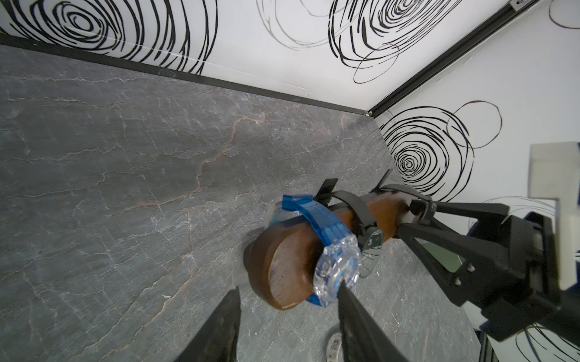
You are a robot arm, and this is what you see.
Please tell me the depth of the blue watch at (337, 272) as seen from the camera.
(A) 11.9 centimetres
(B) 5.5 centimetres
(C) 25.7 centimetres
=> A
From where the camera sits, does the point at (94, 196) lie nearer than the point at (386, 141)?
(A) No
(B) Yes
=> B
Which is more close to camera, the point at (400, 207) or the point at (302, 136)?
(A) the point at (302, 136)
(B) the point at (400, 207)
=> B
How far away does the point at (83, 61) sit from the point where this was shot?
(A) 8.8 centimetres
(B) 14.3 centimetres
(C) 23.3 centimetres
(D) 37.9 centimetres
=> C
